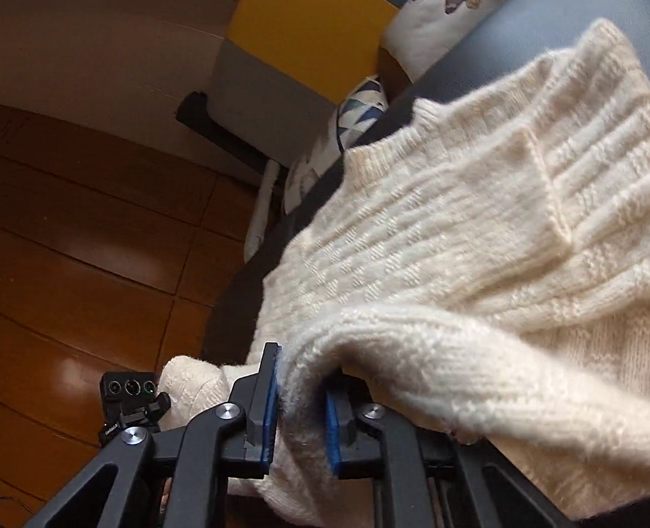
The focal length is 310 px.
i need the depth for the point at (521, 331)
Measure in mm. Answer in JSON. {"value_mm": 125}
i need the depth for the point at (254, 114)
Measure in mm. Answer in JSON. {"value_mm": 1013}
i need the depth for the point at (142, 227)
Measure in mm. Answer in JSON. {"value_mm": 1295}
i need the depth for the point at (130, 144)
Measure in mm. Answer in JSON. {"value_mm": 1387}
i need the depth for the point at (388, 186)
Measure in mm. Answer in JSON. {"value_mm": 262}
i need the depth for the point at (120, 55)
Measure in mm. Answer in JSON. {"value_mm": 924}
